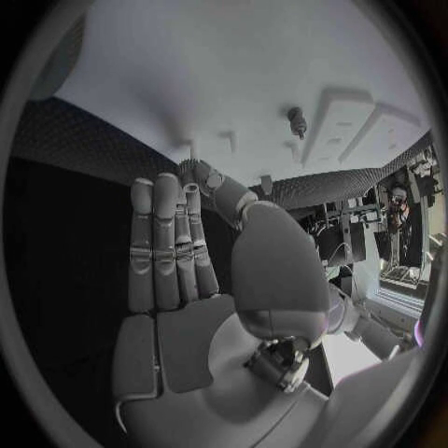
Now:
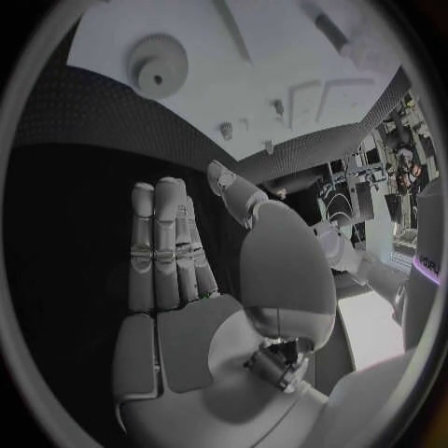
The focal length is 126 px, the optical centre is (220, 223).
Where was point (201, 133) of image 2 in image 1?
[155, 149]
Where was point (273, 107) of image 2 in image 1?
[286, 121]
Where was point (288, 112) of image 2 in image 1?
[309, 136]
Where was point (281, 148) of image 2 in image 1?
[280, 186]
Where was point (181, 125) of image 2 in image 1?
[117, 135]
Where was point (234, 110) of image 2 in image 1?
[210, 112]
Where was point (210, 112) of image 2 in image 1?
[160, 111]
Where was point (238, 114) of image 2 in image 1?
[218, 121]
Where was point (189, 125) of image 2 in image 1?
[131, 135]
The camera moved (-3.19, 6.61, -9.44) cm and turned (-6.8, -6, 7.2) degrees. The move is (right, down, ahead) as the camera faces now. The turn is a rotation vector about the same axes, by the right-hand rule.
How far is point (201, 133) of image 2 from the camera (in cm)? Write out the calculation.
Same point in image 1: (155, 149)
Lens distortion: too large to triangulate
Depth by eye ≈ 21.3 cm
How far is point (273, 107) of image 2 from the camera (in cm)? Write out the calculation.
Same point in image 1: (286, 121)
Lens distortion: too large to triangulate
Depth by eye ≈ 17.0 cm
